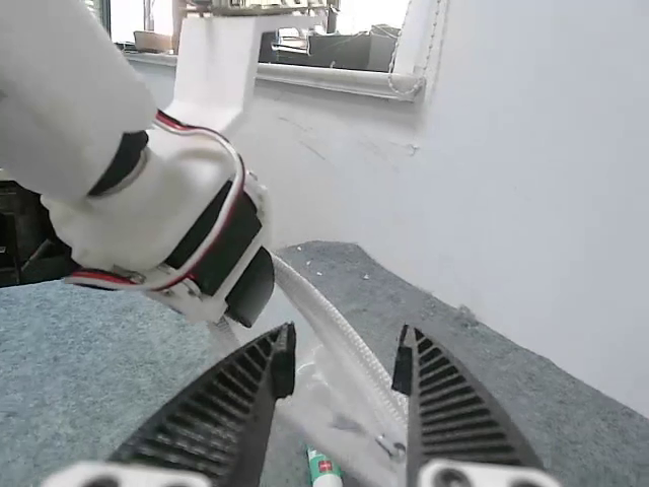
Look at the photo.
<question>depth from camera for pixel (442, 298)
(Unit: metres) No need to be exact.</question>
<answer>0.63 metres</answer>
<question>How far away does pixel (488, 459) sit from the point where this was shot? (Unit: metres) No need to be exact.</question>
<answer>0.08 metres</answer>
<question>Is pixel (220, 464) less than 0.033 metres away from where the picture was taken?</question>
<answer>No</answer>
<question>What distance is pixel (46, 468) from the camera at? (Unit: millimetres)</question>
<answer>319 millimetres</answer>
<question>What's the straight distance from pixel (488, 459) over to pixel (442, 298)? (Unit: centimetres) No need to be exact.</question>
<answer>56 centimetres</answer>
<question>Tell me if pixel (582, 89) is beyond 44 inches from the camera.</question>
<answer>No</answer>
